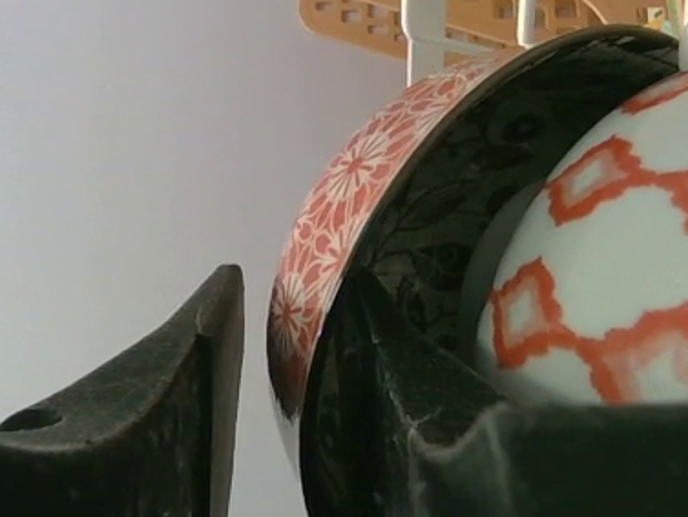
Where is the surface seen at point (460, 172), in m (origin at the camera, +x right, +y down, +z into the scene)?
(0.023, -0.017, 0.141)

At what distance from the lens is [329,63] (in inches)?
21.66

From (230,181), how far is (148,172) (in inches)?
2.55

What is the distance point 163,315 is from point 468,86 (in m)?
0.443

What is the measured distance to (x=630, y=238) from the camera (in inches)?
3.34

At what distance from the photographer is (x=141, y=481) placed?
66 millimetres

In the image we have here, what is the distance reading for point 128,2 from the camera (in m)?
0.564

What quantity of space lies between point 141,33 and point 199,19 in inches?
1.92

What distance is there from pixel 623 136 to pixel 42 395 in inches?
20.21

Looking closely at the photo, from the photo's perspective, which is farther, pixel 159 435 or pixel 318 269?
pixel 318 269

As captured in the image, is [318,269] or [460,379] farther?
[318,269]

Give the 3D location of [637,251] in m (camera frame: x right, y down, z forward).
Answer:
(0.034, -0.001, 0.083)

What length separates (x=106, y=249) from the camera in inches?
21.20

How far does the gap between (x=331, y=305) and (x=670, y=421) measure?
0.275 ft

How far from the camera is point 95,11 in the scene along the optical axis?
0.565m

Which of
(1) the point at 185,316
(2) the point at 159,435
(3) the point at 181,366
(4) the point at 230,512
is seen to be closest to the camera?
(2) the point at 159,435

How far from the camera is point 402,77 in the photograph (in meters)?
0.546

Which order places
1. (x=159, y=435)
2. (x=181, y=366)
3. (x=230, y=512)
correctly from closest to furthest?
(x=159, y=435) < (x=181, y=366) < (x=230, y=512)

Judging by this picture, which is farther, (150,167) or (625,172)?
(150,167)

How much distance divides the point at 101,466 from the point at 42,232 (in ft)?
1.755

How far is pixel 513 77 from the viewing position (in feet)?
0.426

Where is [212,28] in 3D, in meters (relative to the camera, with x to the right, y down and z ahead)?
(-0.105, -0.184, 0.558)

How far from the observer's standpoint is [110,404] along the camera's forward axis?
8.0 centimetres
